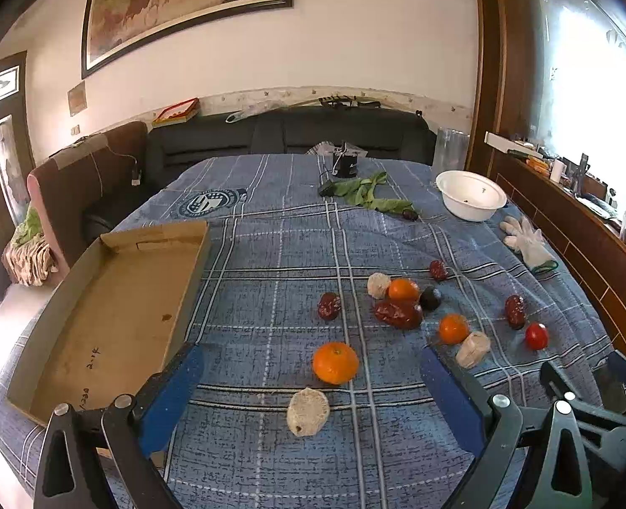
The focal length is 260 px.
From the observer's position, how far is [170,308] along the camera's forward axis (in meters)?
0.25

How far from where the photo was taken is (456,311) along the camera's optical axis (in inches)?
9.79

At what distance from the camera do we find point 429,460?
126mm

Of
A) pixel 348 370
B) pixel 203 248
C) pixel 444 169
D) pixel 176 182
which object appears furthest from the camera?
pixel 176 182

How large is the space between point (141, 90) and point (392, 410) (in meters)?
2.23

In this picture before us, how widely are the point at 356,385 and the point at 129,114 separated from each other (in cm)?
227.2

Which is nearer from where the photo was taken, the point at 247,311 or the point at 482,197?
the point at 247,311

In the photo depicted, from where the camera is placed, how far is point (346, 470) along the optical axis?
12.8 centimetres

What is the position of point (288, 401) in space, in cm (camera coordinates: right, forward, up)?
(-1.9, 17.5, -11.2)

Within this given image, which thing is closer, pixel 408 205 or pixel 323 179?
pixel 408 205

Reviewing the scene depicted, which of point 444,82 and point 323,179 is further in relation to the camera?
point 444,82

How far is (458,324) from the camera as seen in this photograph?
0.678ft

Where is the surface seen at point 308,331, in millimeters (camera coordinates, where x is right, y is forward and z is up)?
(-4, 234, -71)

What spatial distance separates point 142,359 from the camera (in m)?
0.19

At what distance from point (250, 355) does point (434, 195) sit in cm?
47.6

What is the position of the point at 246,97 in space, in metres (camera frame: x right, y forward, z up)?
(-0.417, 1.377, 0.995)

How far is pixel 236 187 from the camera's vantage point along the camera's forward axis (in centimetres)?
53.0

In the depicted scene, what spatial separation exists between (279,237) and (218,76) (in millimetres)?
1586

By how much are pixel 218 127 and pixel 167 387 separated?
1531 mm

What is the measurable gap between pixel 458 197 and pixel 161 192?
64.6 cm

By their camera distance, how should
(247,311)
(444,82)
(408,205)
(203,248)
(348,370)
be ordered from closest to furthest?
(348,370), (247,311), (203,248), (408,205), (444,82)

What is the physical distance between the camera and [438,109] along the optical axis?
4.231ft

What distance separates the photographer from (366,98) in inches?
51.95
